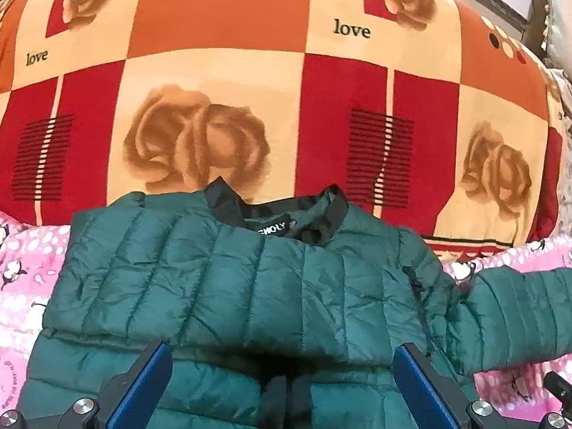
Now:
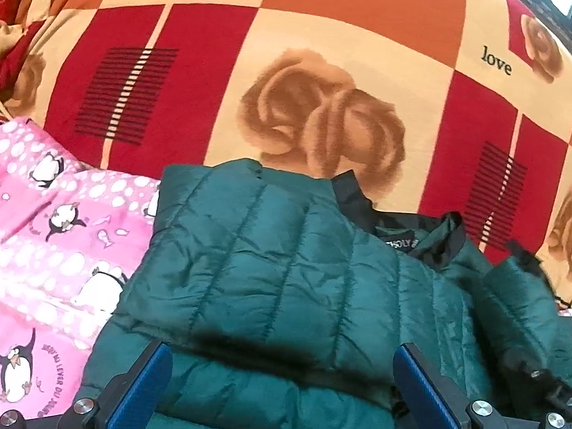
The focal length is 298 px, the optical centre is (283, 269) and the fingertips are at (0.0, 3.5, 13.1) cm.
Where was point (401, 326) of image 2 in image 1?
[252, 301]
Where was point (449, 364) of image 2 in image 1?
[319, 328]
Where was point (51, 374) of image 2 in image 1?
[10, 379]
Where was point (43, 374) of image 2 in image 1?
[4, 380]
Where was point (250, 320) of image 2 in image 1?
[120, 315]
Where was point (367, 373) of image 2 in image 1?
[216, 345]
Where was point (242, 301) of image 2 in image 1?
[116, 303]
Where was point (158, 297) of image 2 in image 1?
[64, 310]
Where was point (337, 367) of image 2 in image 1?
[188, 342]
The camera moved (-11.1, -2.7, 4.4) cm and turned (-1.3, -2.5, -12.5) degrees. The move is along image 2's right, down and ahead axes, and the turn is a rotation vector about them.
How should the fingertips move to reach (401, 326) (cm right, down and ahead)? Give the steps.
In image 1: (252, 301)
Lens distortion: small
Without the rotation = (252, 301) rotated by (1.3, 2.5, 12.5) degrees = (260, 288)
Parallax in x = 260 - 401 = -141 px
Pixels from centre = 260 - 283 = -23 px
Depth = (focal length * move right - pixels from centre * move ahead) / parallax = (298 * (-11.1) - (-23) * 4.4) / (-141) = (-3307.8 - (-101.2)) / (-141) = -3206.6 / (-141) = 22.7 cm
Right of the camera: about 9.7 cm
Down from the camera: about 4.7 cm
From the fingertips = (right, down, depth) - fingertips = (9.7, 4.7, 22.7) - (0.0, 3.5, 13.1) = (9.7, 1.2, 9.6) cm
Between the fingers? no
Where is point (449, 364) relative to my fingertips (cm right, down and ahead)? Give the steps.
In image 1: (319, 328)
Lens distortion: too large to triangulate
Depth: about 22.0 cm
Right of the camera: about 14.4 cm
Down from the camera: about 8.3 cm
From the fingertips = (right, down, depth) - fingertips = (14.4, 8.3, 22.0) - (0.0, 3.5, 13.1) = (14.4, 4.8, 8.9) cm
Between the fingers? no
